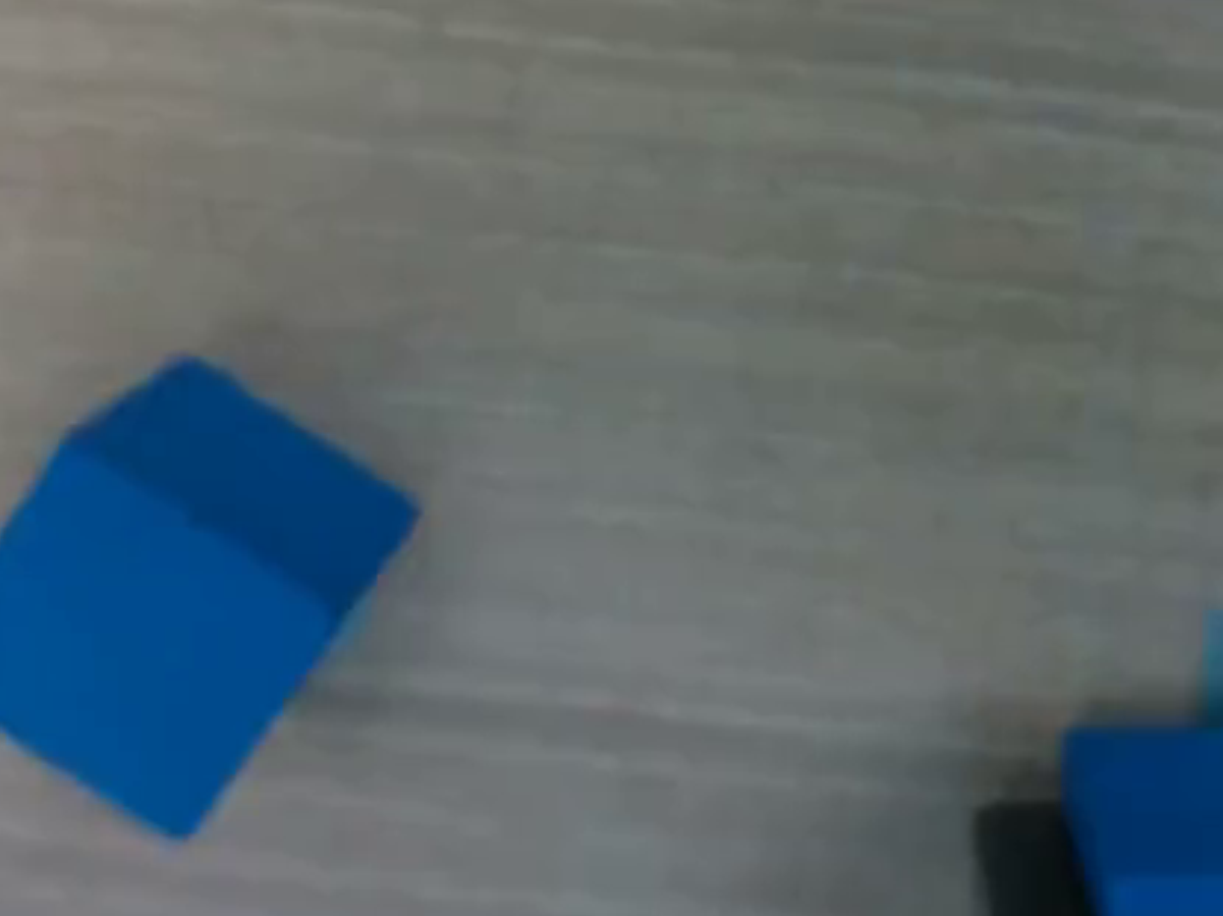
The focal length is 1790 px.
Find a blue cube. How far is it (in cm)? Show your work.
Location: (190, 555)
Endpoints: (50, 760), (283, 417)
Size in the image = √((283 - 50)² + (760 - 417)²) = 415 px
Actual size ≈ 3.4 cm
Depth = focal length · actual size / size in the image = 1790 · 3.4 / 415 = 14.7 cm
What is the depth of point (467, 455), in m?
0.164
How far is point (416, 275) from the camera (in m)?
0.161
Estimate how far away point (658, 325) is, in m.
0.161
